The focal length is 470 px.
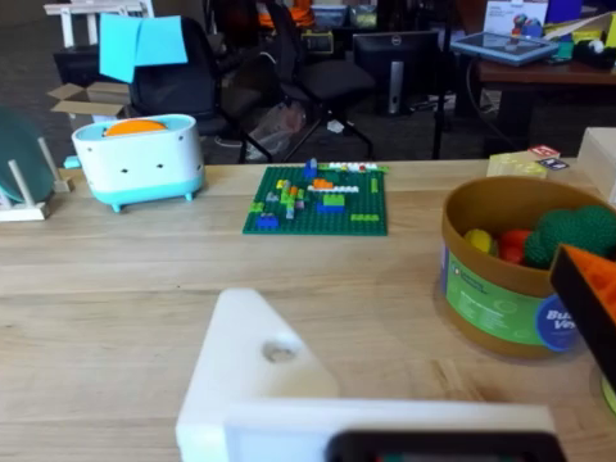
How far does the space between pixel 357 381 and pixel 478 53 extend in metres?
1.412

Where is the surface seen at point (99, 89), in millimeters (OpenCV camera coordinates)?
(-1189, -812, 2776)

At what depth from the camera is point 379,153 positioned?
8.461 ft

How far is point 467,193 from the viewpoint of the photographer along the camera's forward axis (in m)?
0.403

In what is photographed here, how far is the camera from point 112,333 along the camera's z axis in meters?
0.412

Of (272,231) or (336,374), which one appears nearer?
(336,374)

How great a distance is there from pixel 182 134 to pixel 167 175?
0.050 meters

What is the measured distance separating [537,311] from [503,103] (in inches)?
53.30

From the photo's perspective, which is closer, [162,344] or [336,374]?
[336,374]

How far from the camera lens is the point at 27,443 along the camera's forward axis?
330 millimetres

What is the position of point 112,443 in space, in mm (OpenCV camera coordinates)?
(-132, 144, 325)

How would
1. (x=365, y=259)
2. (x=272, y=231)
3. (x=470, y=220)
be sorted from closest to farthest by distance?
(x=470, y=220)
(x=365, y=259)
(x=272, y=231)

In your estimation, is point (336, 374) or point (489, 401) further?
point (336, 374)

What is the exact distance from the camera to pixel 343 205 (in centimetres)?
55.3

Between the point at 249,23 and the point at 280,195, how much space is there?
2.906m

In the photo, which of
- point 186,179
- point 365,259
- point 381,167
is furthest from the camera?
point 381,167

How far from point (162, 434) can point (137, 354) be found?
8.2 cm

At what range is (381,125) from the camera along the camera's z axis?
2.923 m

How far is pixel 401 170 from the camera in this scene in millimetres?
644

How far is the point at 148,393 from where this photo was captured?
358mm

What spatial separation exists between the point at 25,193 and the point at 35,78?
3.886 m

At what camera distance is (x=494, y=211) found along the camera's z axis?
1.372 ft

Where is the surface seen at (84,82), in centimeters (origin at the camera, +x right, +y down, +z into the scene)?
(-131.2, -87.2, 285.8)
